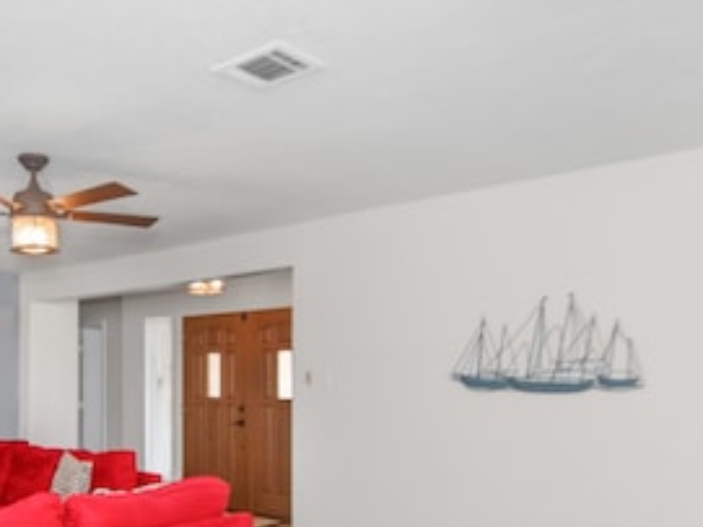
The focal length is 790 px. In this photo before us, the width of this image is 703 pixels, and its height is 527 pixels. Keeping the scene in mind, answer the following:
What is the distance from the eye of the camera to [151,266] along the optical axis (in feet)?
21.5

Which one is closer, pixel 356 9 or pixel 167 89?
pixel 356 9

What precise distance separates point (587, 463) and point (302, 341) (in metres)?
2.01

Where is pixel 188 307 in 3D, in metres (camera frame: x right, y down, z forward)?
(-1.72, 0.46, 8.10)

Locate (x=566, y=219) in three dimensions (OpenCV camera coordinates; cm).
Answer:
(113, -22, 469)

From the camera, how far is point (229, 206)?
16.5ft

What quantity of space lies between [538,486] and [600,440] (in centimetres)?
43

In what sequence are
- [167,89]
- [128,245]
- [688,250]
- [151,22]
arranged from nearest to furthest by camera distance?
[151,22] < [167,89] < [688,250] < [128,245]

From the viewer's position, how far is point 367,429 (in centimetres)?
523

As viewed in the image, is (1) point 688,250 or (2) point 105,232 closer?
(1) point 688,250

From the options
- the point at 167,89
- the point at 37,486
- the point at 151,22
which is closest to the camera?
the point at 151,22

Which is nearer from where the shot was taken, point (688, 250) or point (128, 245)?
point (688, 250)

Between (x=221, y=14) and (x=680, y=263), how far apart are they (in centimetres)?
285

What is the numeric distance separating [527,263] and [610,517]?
1442 millimetres

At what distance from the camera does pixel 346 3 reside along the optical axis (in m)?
2.50

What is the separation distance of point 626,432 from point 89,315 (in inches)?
250

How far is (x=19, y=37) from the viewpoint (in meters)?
2.52

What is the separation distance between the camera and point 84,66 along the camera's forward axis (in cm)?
277

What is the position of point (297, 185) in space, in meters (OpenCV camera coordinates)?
(-0.33, -0.43, 4.60)

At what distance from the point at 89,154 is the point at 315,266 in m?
2.16

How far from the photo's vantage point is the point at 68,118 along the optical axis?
3263mm

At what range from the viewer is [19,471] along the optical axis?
5.38 meters

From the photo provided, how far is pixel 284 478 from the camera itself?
726 centimetres
